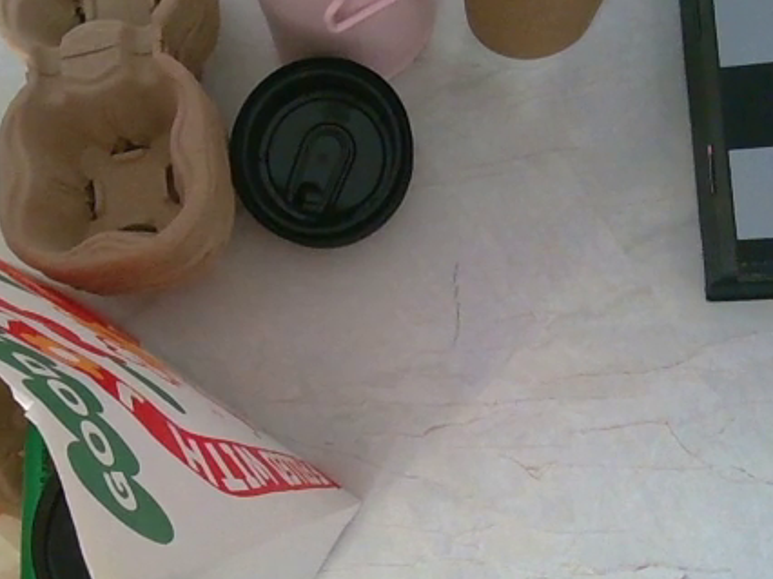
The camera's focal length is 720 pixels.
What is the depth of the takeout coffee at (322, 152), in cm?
34.9
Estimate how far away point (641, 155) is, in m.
0.36
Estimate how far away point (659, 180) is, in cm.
35.5
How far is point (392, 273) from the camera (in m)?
0.38
